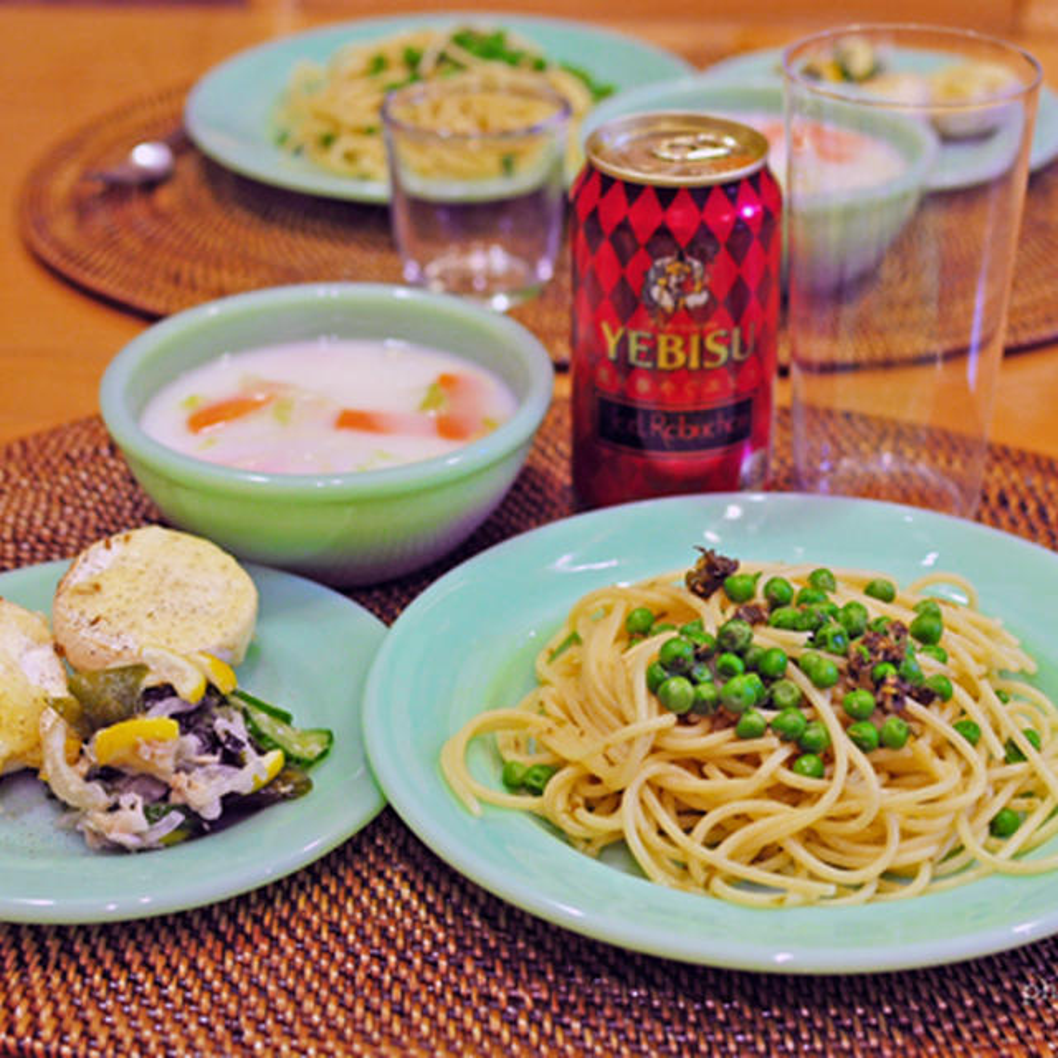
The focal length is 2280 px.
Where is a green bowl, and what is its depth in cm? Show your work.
Pixel: (331, 501)
Opposite edges: (106, 425), (533, 435)
Size in pixels = √((533 − 106)² + (435 − 425)²) = 427 px
Actual size ≈ 13.7 cm
Depth = focal length × actual size / size in pixels = 2280 × 13.7 / 427 = 73.2 cm
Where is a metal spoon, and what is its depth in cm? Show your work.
Pixel: (141, 164)
Opposite edges: (88, 179), (182, 136)
Size in pixels = √((182 − 88)² + (179 − 136)²) = 103 px
Actual size ≈ 4.5 cm
Depth = focal length × actual size / size in pixels = 2280 × 4.5 / 103 = 99.6 cm
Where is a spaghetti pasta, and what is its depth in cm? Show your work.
Pixel: (400, 60)
Opposite edges: (275, 119), (605, 86)
Size in pixels = √((605 − 275)² + (119 − 86)²) = 332 px
Actual size ≈ 14.9 cm
Depth = focal length × actual size / size in pixels = 2280 × 14.9 / 332 = 102.3 cm
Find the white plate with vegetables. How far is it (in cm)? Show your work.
Pixel: (493, 37)
Opposite edges: (190, 126), (676, 57)
Size in pixels = √((676 − 190)² + (126 − 57)²) = 491 px
Actual size ≈ 22.7 cm
Depth = focal length × actual size / size in pixels = 2280 × 22.7 / 491 = 105.4 cm
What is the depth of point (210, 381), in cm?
79.0
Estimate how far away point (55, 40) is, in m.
1.190
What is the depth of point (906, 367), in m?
0.777
